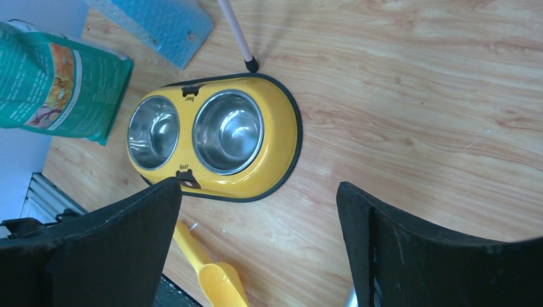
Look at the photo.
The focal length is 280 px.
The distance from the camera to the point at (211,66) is 51.1 cm.
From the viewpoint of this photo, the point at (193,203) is 50.1 cm away.
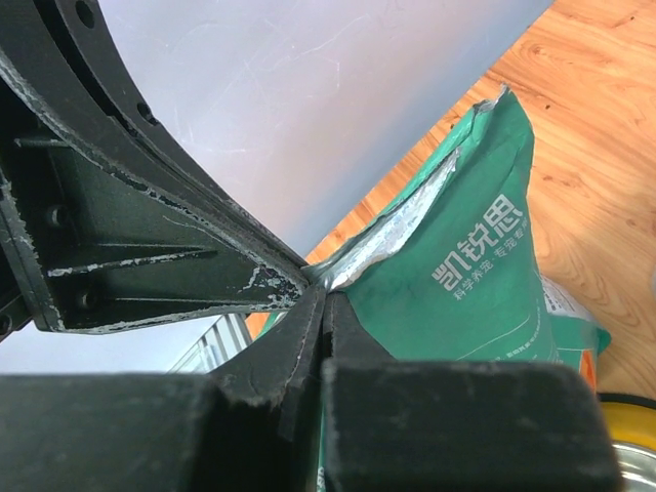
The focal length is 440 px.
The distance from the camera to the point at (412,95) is 59.1 cm.
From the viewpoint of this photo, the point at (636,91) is 44.2 cm away.
